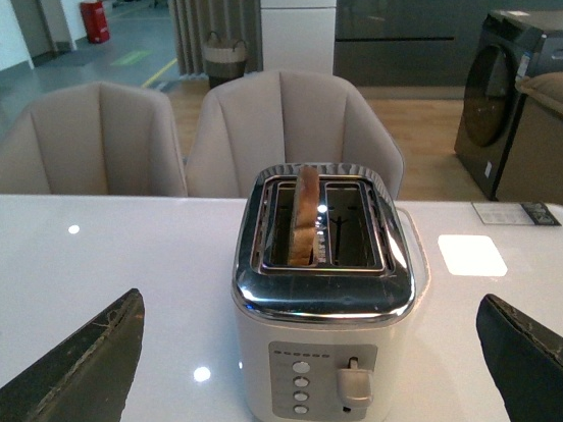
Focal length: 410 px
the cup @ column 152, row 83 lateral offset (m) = Not in frame.
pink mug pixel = Not found.
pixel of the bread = column 306, row 215
